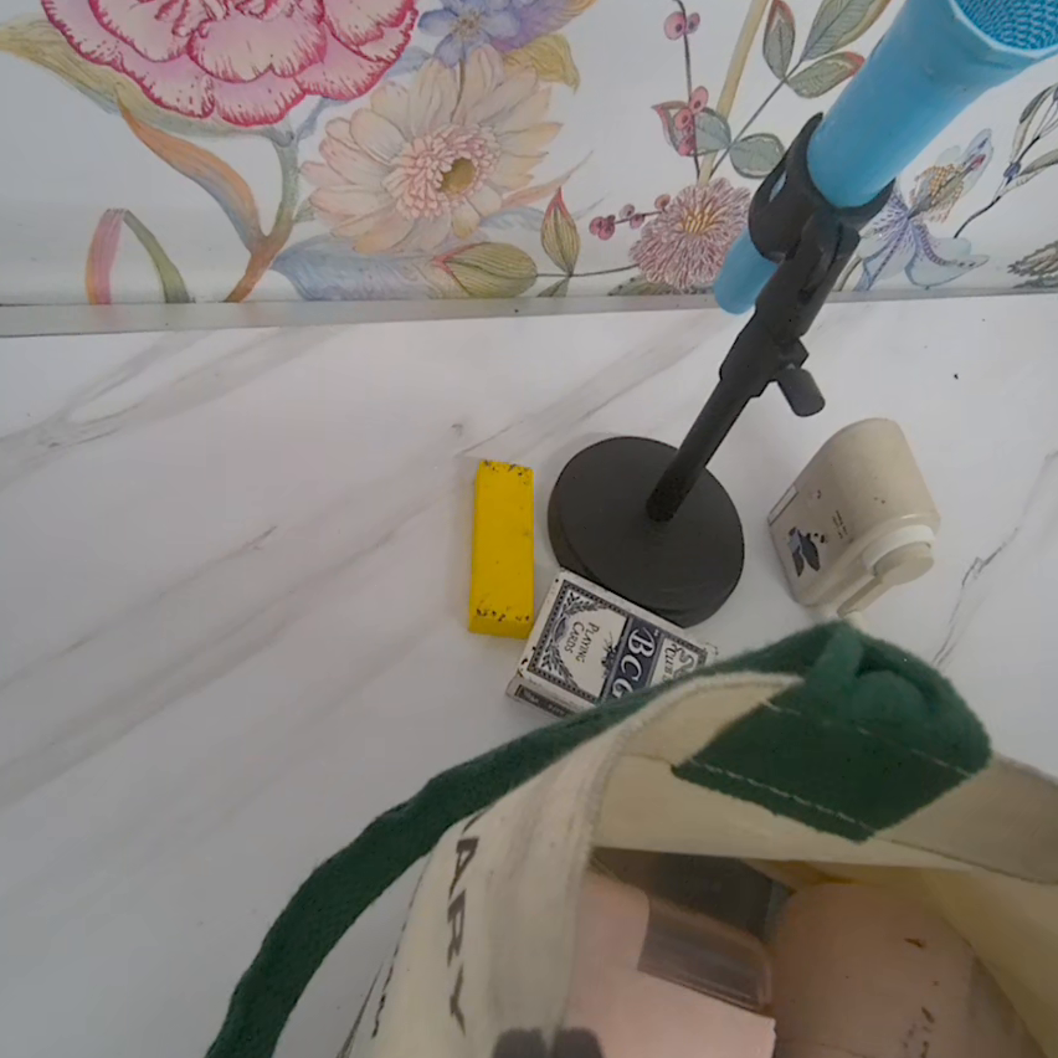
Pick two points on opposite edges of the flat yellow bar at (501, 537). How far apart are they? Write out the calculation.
Actual size: about 9.1 cm
Endpoints: (501, 462), (501, 636)
Apparent size = 636 - 462 = 174 px
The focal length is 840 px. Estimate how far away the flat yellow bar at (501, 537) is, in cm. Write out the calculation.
Distance = focal length * actual size / apparent size = 840 * 9.1 / 174 = 43.9 cm
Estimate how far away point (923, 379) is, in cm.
59.9
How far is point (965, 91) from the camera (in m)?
0.250
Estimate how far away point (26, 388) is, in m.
0.398
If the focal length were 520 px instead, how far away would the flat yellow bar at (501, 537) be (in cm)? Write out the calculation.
Distance = focal length * actual size / apparent size = 520 * 9.1 / 174 = 27.2 cm
